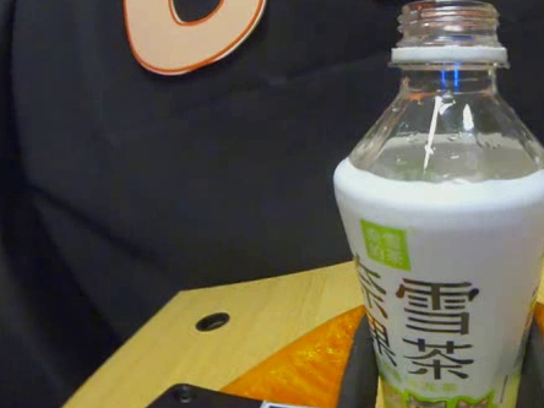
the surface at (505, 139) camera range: 6.9cm
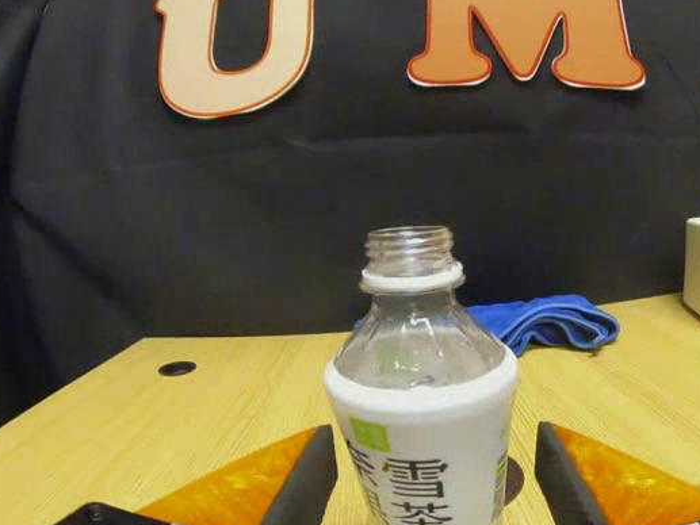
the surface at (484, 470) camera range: 10.8cm
